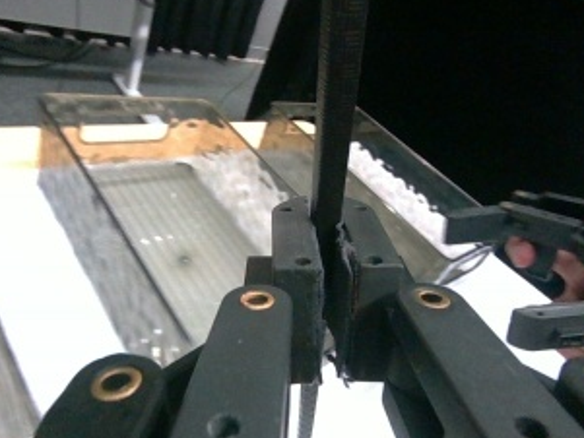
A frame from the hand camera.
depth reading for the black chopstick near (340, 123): 3 in
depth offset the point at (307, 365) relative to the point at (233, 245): -12 in
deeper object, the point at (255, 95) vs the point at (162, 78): the point at (162, 78)
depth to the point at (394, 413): 3 in
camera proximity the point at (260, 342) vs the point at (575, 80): the point at (260, 342)
